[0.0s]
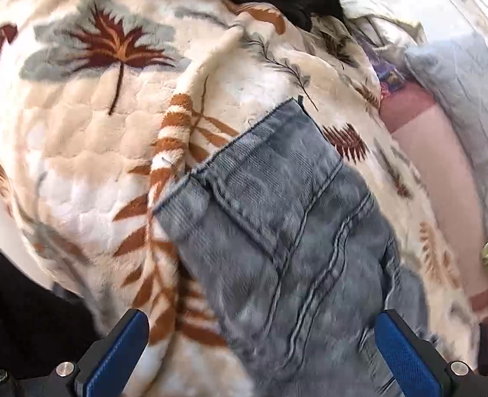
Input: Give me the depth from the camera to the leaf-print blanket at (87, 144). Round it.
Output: 14 cm.
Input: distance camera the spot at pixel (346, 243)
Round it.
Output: 17 cm.
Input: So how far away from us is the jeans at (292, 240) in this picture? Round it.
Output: 14 cm.
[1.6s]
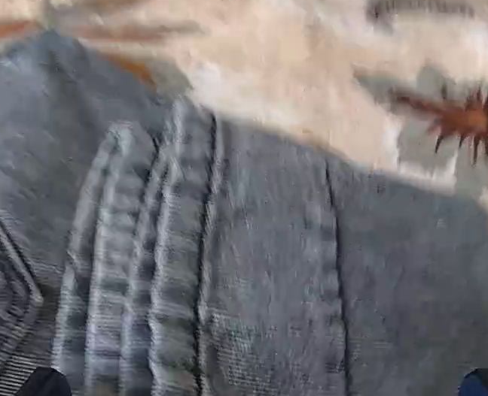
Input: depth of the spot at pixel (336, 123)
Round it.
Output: 25 cm.
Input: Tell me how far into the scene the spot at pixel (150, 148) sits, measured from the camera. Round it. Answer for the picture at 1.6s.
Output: 16 cm.
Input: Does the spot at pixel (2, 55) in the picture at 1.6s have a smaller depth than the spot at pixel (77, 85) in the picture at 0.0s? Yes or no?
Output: No.
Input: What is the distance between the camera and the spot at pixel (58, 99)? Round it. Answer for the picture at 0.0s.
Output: 13 cm.
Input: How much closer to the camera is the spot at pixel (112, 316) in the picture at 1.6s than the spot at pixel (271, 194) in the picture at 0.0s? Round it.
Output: 2 cm.
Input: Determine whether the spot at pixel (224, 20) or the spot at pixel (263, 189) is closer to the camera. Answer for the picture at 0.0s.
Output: The spot at pixel (263, 189).
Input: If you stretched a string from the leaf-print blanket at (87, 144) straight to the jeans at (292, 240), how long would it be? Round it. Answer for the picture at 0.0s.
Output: 13 cm.
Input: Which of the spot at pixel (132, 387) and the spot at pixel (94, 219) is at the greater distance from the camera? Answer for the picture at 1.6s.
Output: The spot at pixel (94, 219).
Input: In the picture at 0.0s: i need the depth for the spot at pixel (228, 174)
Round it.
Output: 14 cm.
